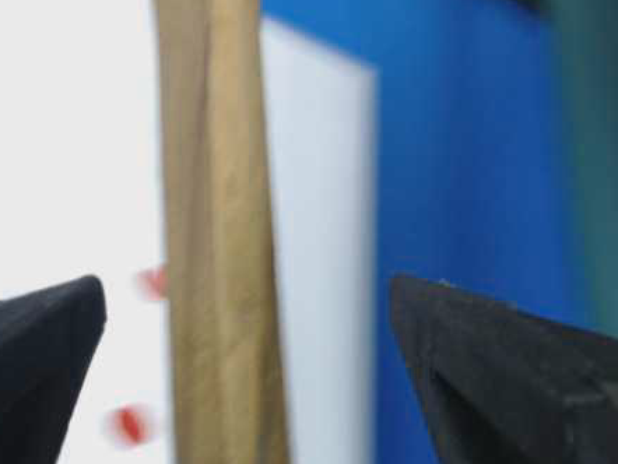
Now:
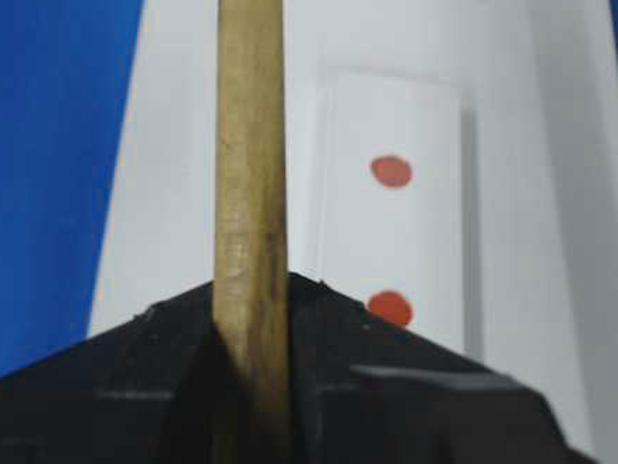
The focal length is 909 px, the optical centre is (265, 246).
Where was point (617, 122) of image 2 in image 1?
[365, 277]
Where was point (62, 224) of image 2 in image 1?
out of view
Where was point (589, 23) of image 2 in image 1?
[358, 179]
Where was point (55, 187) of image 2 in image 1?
out of view
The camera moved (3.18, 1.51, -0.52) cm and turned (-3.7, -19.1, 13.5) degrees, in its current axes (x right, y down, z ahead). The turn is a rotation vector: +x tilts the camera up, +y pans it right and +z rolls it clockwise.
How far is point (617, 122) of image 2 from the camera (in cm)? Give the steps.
In image 1: (365, 277)
Lens distortion: small
With the camera's turn undone = (365, 277) rotated by (3.7, 19.1, -13.5) degrees = (691, 153)
Disparity in x = 691 - 617 = 74 px
Pixels from centre = 691 - 265 = 426 px
Depth = (focal length * move right - pixels from centre * move ahead) / disparity = (909 * 3.18 - 426 * (-0.52)) / 74 = (2890.62 - (-221.52)) / 74 = 3112.14 / 74 = 42.1 cm
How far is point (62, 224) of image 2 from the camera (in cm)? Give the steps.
In image 1: out of view, so can't triangulate
Estimated depth ~ 37.5 cm
